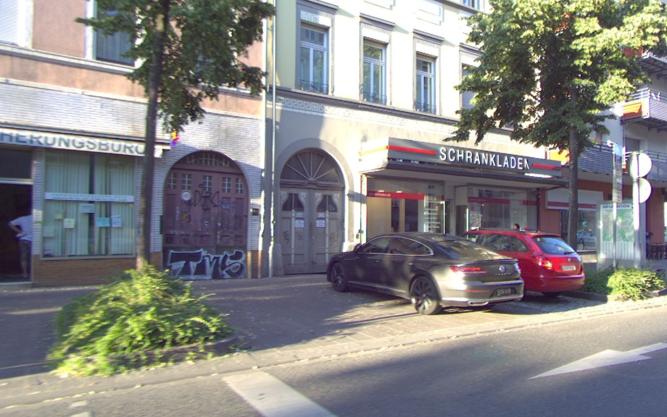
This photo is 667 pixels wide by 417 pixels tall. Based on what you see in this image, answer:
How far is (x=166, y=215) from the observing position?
11786mm

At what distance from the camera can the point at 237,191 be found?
41.9ft

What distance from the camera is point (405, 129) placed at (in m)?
15.9

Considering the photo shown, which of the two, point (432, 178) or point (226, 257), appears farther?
point (432, 178)

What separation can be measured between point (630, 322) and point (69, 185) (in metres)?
11.8

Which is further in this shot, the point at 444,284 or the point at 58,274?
the point at 58,274

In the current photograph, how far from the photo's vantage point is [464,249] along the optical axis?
26.4 feet

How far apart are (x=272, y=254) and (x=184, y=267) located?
2512 millimetres

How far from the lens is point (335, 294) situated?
9.73m

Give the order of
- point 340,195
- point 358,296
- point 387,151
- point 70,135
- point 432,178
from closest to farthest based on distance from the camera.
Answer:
1. point 358,296
2. point 70,135
3. point 387,151
4. point 340,195
5. point 432,178

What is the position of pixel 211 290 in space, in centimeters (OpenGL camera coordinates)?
(-271, -175, -977)

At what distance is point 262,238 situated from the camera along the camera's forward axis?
1292 centimetres

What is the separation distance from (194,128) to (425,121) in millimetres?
8471

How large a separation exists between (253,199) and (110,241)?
390 centimetres

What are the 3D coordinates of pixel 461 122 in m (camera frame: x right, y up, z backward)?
(3.92, 2.54, -13.86)

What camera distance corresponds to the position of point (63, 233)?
10334 mm

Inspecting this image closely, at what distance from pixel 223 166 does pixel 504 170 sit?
9.90 metres

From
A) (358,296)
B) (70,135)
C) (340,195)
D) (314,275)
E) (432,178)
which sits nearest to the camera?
(358,296)

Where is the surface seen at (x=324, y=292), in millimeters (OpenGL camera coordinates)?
(-215, -1802, -9921)

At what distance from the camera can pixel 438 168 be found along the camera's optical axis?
14.6m

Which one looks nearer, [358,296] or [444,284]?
[444,284]

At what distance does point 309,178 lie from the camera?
1403 centimetres

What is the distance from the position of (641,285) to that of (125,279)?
11.2 meters
